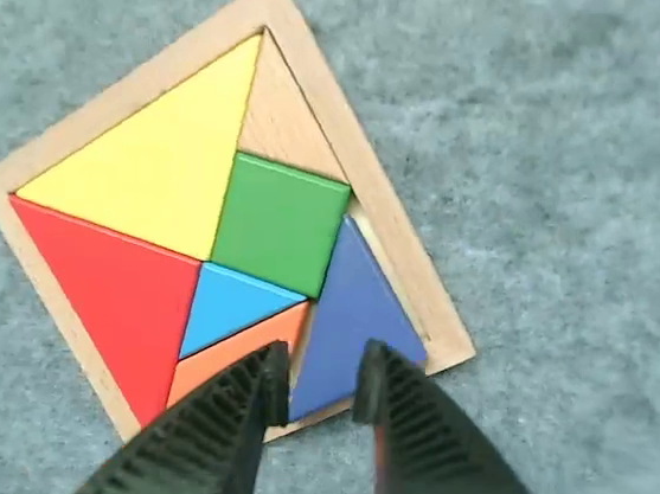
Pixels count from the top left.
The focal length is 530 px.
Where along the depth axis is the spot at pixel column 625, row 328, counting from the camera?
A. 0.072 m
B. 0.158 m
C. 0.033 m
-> B
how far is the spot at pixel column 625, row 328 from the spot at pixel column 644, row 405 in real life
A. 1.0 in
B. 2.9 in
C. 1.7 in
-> A
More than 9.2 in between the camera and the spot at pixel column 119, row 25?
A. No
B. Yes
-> A
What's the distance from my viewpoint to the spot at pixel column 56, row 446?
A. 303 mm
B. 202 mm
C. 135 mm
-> B
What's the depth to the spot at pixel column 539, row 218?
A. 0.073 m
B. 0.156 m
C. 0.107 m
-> B
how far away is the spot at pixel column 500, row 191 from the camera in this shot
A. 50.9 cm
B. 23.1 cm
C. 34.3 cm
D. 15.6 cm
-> D
